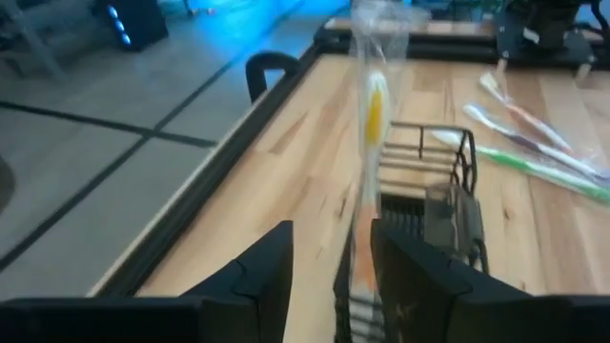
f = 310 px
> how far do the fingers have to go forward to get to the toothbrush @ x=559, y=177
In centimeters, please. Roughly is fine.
~20 centimeters
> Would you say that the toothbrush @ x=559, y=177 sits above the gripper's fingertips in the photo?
yes
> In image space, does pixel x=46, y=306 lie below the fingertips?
yes
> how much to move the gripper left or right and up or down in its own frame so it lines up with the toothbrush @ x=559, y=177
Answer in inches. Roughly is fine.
right by 10 inches, then down by 2 inches
